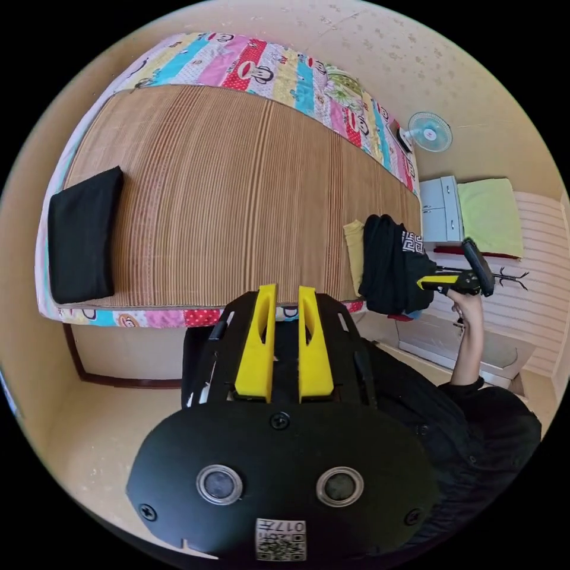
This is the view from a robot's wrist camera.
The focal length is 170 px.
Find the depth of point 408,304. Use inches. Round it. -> about 26 in
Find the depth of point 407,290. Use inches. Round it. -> about 25 in
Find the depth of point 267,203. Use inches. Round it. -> about 22 in
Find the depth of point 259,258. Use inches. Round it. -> about 22 in
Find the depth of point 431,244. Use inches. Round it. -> about 67 in
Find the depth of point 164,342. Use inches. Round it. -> about 41 in
